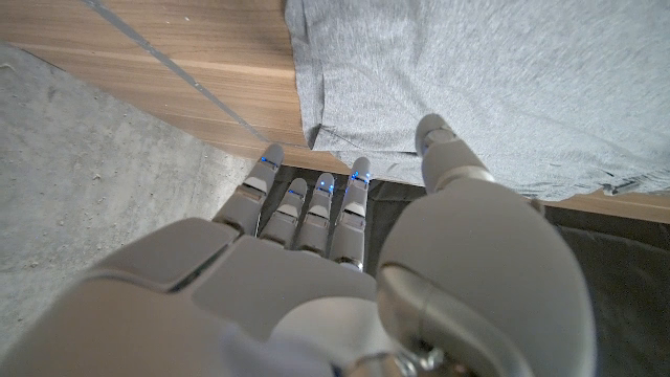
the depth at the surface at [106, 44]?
about 25.8 cm

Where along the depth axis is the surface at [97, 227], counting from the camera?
about 41.9 cm

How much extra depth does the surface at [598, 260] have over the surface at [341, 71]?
about 41.2 cm

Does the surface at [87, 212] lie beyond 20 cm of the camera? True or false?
true

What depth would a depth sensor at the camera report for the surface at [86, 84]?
about 37.5 cm

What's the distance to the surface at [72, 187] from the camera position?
about 37.8 cm

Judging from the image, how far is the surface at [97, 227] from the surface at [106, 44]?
about 31.6 cm

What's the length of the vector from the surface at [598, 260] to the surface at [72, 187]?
about 118.5 cm

